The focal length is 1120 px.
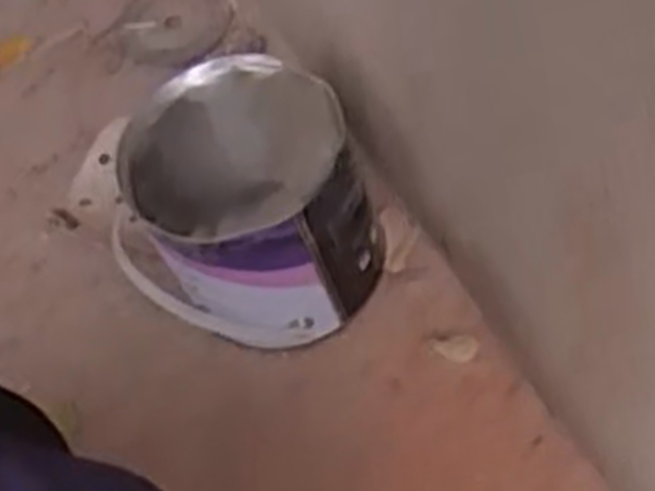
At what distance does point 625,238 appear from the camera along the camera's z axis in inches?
19.31

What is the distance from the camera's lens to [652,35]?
38.1cm

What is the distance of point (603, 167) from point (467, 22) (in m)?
0.11

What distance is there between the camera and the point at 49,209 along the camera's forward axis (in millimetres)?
954

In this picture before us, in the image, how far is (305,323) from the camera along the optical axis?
2.637ft

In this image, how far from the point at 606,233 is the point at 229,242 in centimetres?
28.7

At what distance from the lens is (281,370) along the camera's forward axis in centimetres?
83.6

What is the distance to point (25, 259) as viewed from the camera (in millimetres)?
928

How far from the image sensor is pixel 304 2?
0.89m

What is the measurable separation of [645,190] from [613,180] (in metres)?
0.02

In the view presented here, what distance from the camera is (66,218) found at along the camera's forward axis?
944 millimetres

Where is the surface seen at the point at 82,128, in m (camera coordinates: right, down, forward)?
(-0.206, -0.101, 1.000)

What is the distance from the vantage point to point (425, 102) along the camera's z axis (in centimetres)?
63.2

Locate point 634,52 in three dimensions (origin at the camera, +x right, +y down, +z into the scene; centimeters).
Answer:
(11.2, -7.1, 40.0)

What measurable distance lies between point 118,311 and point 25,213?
0.457 feet

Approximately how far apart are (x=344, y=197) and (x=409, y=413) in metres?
0.16

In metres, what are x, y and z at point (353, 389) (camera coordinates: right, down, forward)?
(0.020, 0.102, 0.815)
